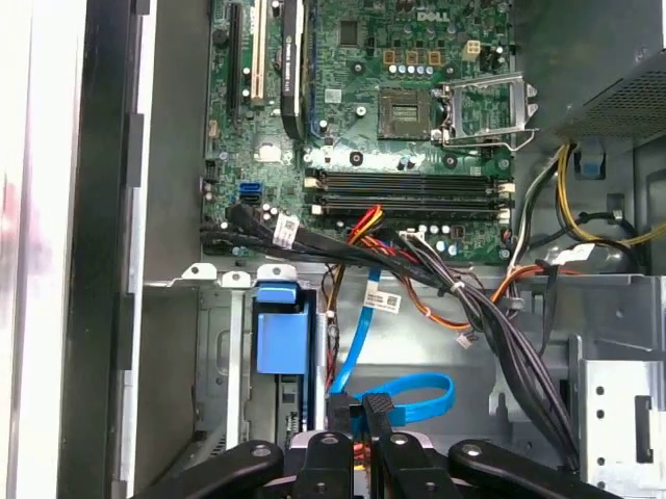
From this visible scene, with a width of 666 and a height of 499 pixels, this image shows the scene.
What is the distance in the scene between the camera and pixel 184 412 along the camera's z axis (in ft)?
0.958

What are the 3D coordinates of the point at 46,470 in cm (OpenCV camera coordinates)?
(-23.2, 17.7, 33.3)

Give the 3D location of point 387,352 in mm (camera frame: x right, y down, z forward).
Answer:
(46, 81, 336)

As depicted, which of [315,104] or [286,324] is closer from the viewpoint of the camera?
[286,324]

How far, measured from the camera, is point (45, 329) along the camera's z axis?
34.0 cm

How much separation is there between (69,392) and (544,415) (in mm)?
219

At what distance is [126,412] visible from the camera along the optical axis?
169 mm

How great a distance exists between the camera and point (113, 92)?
17.0cm

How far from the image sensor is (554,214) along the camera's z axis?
13.21 inches

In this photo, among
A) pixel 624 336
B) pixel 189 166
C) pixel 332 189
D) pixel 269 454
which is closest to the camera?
pixel 269 454

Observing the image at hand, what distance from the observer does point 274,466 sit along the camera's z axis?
0.339ft

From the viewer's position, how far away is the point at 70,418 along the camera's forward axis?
0.162 metres

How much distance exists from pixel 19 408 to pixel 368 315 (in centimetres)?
29.9

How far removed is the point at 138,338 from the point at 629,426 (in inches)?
8.36

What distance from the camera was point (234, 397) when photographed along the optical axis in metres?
0.182

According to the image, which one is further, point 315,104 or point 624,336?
point 315,104

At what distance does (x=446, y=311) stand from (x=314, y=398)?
0.177 meters

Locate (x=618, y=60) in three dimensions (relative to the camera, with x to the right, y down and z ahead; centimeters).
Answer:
(15.6, -10.5, 22.1)

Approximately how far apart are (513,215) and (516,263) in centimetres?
4.3

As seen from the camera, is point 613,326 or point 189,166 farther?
point 189,166

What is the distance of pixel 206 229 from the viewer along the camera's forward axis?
0.299 metres

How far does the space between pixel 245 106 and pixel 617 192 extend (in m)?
0.314

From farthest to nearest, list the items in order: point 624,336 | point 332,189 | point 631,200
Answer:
point 631,200
point 332,189
point 624,336
